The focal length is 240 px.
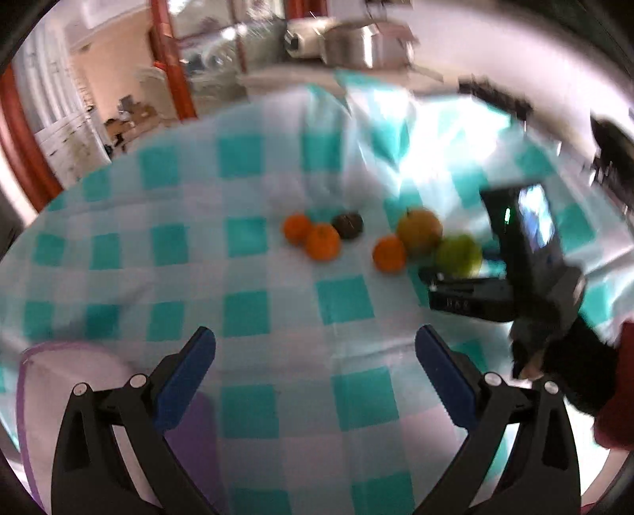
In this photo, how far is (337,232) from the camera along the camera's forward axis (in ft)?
1.021

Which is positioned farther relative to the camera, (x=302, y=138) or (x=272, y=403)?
(x=302, y=138)

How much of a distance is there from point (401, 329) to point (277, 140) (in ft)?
0.851

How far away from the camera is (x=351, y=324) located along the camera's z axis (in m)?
0.247

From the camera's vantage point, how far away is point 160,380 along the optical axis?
0.063 meters

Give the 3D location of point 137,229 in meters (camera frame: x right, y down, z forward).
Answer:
(-0.249, -0.044, 0.273)

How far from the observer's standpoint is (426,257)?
0.918ft

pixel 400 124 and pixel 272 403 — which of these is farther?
pixel 400 124

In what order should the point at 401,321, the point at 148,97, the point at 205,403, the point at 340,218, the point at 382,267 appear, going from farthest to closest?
the point at 148,97, the point at 340,218, the point at 382,267, the point at 401,321, the point at 205,403

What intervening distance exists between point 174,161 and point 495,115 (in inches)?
18.72

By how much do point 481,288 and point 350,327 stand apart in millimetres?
136

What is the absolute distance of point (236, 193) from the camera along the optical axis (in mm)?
296

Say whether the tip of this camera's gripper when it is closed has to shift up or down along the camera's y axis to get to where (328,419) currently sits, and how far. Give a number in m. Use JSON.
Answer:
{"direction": "down", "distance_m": 0.111}

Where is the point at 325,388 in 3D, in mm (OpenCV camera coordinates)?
(10, 120, 209)

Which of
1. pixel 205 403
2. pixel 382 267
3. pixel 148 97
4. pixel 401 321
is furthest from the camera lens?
pixel 148 97

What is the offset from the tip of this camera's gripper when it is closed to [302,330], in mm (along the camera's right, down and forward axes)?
(-13, 37, 116)

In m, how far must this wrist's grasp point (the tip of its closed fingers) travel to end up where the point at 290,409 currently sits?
0.126

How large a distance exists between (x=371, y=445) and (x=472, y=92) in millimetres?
729

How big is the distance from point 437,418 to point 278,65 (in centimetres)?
127.1

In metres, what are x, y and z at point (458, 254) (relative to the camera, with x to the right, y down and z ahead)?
(0.156, -0.008, 0.235)

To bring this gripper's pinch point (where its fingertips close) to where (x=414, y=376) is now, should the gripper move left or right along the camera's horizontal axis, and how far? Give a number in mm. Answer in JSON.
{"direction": "right", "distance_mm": 97}

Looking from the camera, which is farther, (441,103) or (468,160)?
(468,160)

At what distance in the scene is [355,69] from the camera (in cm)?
60.1

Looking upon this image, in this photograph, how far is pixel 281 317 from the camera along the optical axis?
0.257m

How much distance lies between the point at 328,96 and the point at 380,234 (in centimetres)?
18.9

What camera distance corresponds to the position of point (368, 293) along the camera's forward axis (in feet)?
0.878

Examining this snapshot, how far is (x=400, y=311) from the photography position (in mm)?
251
